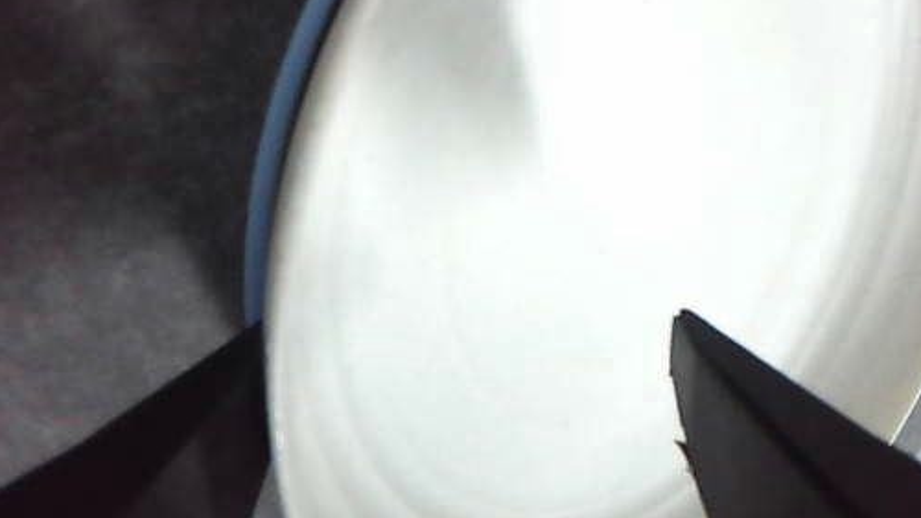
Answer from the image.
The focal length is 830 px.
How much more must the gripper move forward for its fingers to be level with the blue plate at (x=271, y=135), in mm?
27 millimetres

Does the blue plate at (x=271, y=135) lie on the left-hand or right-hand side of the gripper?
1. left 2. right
1. left

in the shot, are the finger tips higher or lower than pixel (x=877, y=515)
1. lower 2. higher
2. higher

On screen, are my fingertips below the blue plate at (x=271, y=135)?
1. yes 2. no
1. yes

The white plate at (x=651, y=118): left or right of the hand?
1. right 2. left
1. right

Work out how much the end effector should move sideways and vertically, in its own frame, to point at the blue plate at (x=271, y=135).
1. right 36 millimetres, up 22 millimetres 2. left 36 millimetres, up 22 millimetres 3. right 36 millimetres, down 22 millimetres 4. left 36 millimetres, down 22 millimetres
2. left 36 millimetres, up 22 millimetres

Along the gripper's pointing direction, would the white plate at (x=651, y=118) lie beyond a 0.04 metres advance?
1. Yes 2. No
1. Yes

